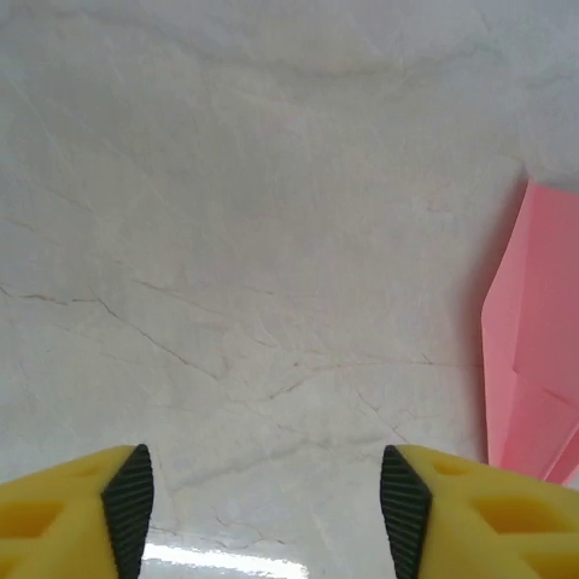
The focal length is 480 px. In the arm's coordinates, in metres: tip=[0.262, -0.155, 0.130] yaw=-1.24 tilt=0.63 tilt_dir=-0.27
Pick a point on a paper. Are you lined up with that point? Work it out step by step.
Paper: at (569, 302)
Going straight down, the gripper lands at: (159, 389)
Error right in the picture ≈ 0.214 m
Error up in the picture ≈ 0.036 m
Picture right, in the arm's axes = (cos(yaw), sin(yaw)) = (cos(-1.24), sin(-1.24)) = (0.325, -0.946)
Picture up, in the arm's axes = (-sin(yaw), cos(yaw)) = (0.946, 0.325)
Move = error right · picture right + error up · picture up = 0.214 · (0.325, -0.946) + 0.036 · (0.946, 0.325) = (0.104, -0.191) m
New position = tip + move = (0.262, -0.155) + (0.104, -0.191) = (0.366, -0.346) m
Distance to move = √(0.104² + (-0.191)²) = 0.217 m
Lined up (within 0.02 m)? 0.217 ≥ 0.02, so no
